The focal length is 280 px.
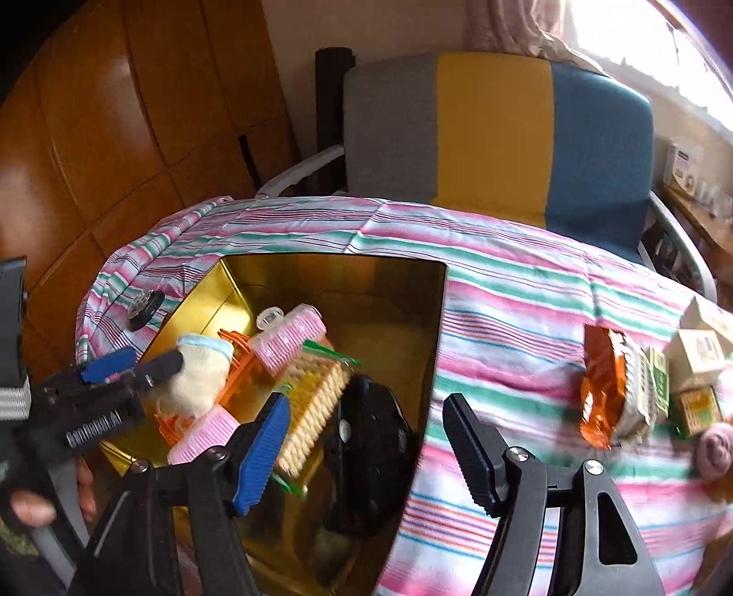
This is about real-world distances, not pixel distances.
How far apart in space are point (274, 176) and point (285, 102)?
45.4 cm

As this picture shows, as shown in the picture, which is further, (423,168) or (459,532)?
(423,168)

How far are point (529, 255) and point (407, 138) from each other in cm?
73.9

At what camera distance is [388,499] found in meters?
0.140

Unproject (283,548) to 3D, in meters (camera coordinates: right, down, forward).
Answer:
(-0.058, 0.161, 0.147)

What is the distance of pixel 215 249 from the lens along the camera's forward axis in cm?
46.0

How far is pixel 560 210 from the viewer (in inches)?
26.84

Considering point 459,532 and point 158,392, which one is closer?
point 459,532

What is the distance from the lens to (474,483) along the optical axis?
7.5 cm

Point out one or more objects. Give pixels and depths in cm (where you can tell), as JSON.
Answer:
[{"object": "cracker packet", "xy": [312, 394], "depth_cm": 18.4}, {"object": "gold tin box", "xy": [202, 294], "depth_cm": 29.8}, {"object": "blue cuff", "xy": [206, 342], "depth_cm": 20.5}, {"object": "orange snack packet", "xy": [603, 390], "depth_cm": 14.8}, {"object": "pink roll", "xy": [715, 449]}]

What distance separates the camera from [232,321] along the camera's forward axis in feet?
1.037

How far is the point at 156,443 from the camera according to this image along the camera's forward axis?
0.676 feet

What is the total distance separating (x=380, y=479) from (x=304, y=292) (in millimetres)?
227

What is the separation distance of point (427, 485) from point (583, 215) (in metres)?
0.916

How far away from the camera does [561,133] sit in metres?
0.539

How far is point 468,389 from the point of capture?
216 millimetres

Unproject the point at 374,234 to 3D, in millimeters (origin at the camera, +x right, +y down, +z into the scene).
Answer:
(13, -122, 385)

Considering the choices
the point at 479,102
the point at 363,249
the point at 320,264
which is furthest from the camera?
the point at 479,102
